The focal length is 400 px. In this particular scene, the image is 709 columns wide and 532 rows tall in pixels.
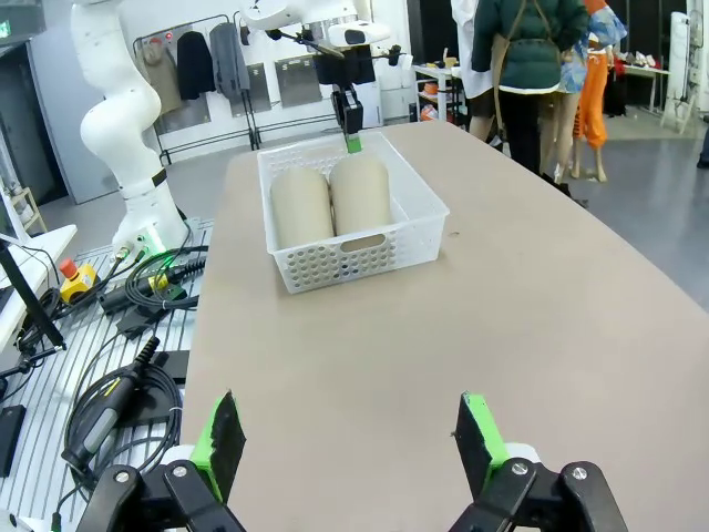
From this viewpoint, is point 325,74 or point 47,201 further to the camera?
point 47,201

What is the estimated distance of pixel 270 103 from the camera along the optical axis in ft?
12.174

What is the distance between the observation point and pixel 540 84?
160.1 centimetres

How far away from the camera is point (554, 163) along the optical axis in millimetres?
2206

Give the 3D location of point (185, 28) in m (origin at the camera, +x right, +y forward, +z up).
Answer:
(-1.612, 3.039, 2.391)

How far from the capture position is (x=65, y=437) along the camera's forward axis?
471mm

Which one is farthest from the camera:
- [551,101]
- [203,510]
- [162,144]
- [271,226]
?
[162,144]

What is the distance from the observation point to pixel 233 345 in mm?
418

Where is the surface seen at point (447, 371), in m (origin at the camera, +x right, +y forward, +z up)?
(0.083, 0.359, -0.083)

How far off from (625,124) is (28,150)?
276.06 inches

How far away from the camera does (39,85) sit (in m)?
2.704

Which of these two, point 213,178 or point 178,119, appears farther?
point 178,119

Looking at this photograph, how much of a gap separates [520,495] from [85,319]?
886mm

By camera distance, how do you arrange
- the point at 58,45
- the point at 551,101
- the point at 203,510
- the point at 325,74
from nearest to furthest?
the point at 203,510 → the point at 325,74 → the point at 551,101 → the point at 58,45

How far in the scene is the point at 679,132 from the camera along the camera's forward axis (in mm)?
3500

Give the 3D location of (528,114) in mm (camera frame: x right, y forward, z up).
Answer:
(861, 1767, 831)

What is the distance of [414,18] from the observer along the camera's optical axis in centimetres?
346.7

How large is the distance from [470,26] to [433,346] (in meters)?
2.036

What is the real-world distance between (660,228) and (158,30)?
4.393 m

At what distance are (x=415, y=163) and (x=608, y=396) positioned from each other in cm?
58.6

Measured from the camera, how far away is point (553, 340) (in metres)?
0.370

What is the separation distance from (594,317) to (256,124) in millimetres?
3984

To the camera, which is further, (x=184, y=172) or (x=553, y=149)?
(x=184, y=172)
